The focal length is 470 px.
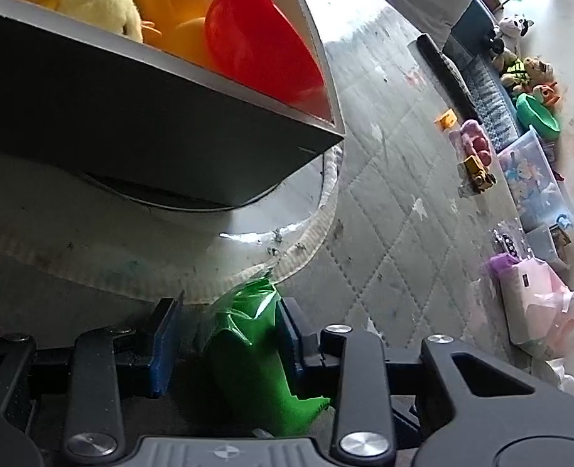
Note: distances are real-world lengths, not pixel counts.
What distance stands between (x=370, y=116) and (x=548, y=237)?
171.3 cm

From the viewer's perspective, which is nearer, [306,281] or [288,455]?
[288,455]

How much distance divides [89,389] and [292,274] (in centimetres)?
16.5

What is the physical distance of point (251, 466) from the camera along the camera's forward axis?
0.200 ft

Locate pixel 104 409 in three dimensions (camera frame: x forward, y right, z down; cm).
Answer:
(7.1, -3.0, 3.1)

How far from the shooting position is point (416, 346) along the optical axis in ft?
0.974

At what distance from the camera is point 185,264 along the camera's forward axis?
7.50 inches

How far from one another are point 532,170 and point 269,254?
1976 millimetres

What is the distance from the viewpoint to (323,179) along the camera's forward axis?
29.7 centimetres

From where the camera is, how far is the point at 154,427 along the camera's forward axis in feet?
0.490

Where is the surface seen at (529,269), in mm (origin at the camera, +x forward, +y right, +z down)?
(450, 259, 42)

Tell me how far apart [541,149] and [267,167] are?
2035 millimetres

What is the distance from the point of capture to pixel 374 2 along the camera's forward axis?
0.577 m

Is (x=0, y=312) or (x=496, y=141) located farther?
(x=496, y=141)

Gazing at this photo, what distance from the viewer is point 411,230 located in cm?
35.4

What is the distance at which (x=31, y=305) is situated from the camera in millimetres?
136

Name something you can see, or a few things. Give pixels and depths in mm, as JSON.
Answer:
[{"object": "box", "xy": [36, 70], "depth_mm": 108}, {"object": "red bowl", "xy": [257, 38], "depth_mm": 150}, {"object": "packet", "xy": [257, 352], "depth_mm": 144}]

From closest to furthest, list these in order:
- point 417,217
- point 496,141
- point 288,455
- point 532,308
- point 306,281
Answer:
point 288,455, point 306,281, point 417,217, point 532,308, point 496,141
